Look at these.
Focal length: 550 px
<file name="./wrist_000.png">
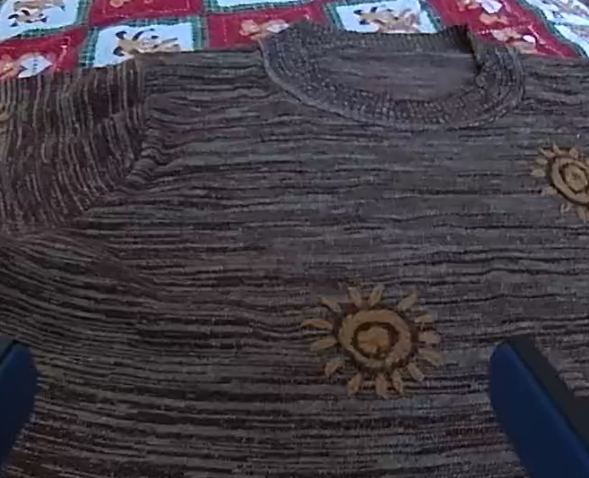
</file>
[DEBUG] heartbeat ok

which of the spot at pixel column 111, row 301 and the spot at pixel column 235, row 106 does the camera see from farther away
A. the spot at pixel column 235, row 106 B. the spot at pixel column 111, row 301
A
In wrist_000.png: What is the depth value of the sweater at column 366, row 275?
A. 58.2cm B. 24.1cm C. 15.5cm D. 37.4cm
B
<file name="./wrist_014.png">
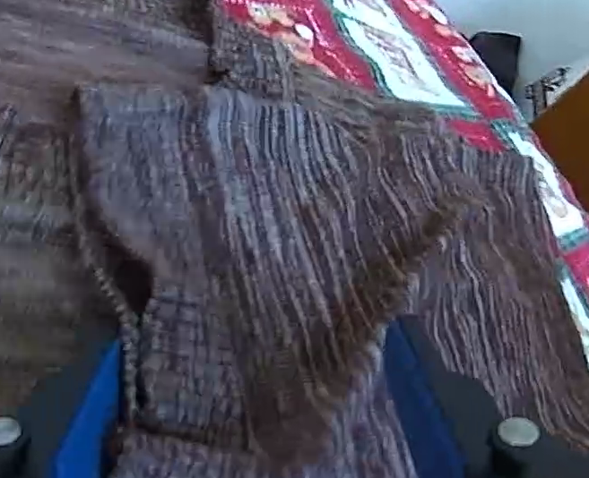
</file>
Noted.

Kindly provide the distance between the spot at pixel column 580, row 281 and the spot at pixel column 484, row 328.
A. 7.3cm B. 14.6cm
B
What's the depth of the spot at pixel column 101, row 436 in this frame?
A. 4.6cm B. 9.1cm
B
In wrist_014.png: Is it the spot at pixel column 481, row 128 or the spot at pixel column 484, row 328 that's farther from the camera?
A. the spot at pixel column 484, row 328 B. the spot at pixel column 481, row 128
B
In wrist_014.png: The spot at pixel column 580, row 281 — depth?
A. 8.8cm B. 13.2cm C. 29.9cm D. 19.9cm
C
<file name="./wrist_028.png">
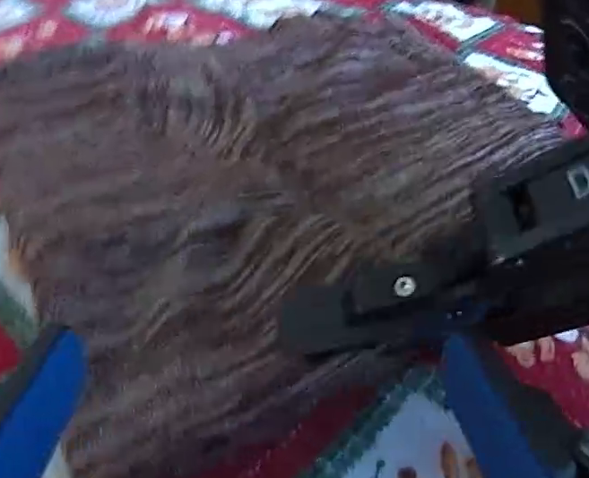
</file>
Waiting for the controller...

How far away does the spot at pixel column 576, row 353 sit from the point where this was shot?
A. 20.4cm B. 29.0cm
A
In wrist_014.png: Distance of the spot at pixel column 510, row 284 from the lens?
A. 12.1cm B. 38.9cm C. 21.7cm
C
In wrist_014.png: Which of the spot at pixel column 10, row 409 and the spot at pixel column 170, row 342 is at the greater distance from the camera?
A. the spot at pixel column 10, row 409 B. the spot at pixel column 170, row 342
B
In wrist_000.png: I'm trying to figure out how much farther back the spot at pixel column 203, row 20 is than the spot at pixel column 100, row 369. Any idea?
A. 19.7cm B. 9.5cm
A
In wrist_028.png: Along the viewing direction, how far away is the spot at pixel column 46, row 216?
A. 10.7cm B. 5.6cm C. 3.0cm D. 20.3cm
D
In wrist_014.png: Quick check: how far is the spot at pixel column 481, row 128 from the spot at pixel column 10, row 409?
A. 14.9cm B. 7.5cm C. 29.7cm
C
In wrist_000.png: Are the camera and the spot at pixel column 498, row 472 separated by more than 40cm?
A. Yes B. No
B
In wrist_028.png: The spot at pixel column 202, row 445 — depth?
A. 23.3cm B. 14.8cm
B
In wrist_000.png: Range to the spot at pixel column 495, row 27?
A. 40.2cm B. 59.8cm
A
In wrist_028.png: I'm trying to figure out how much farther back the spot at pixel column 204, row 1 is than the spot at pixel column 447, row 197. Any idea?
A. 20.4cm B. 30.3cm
A
